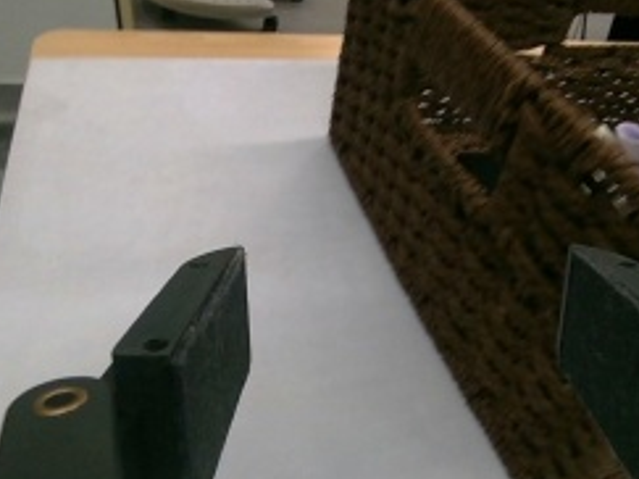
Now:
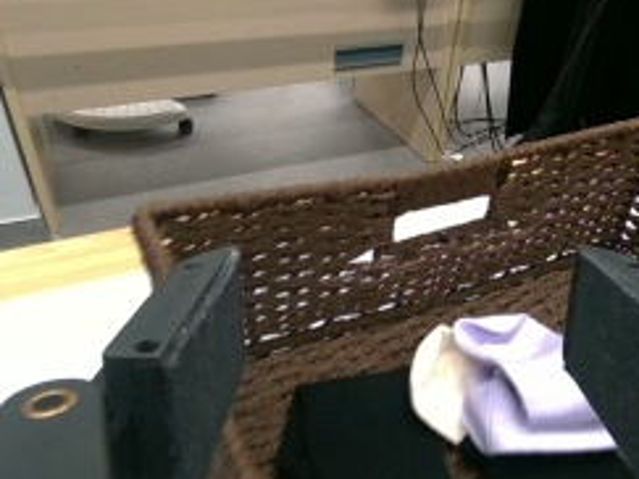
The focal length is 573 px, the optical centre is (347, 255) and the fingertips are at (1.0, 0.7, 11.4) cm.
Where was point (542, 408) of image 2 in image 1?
out of view
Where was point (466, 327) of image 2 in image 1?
[629, 130]
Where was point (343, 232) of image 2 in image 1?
[524, 16]
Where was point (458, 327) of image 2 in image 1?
[621, 128]
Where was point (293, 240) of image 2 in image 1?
[478, 9]
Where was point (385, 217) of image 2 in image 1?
[568, 9]
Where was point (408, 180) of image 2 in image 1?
out of view
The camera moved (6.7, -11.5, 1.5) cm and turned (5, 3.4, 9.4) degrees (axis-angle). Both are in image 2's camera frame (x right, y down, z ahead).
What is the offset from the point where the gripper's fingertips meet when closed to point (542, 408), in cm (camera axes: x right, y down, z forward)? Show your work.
Match in image 1: out of view, so can't triangulate
Depth by eye ~ 28.1 cm
Right of the camera = (x - centre x) * depth / focal length = (542 - 347) * 28.1 / 573 = 9.6 cm
Down from the camera = (y - centre y) * depth / focal length = (408 - 255) * 28.1 / 573 = 7.5 cm
From the fingertips = (right, down, depth) - fingertips = (9.6, 7.5, 28.1) - (1.0, 0.7, 11.4) = (8.6, 6.8, 16.7) cm
Between the fingers? no
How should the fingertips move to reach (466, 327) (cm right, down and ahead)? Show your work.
Match in image 1: (629, 130)
Lens distortion: small
Corrected for the turn = (629, 130) rotated by (-5, -3.4, -9.4) degrees = (565, 144)
Disparity in y = 144 - 327 = -183 px
Pixels from centre = 144 - 255 = -111 px
Depth = (focal length * move down - pixels from centre * move ahead) / disparity = (573 * (-11.5) - (-111) * 1.5) / (-183) = (-6589.5 - (-166.5)) / (-183) = -6423 / (-183) = 35.1 cm
Right of the camera = (x - centre x) * depth / focal length = (466 - 347) * 35.1 / 573 = 7.3 cm
Down from the camera = (y - centre y) * depth / focal length = (327 - 255) * 35.1 / 573 = 4.4 cm
From the fingertips = (right, down, depth) - fingertips = (7.3, 4.4, 35.1) - (1.0, 0.7, 11.4) = (6.3, 3.7, 23.7) cm
Between the fingers? no
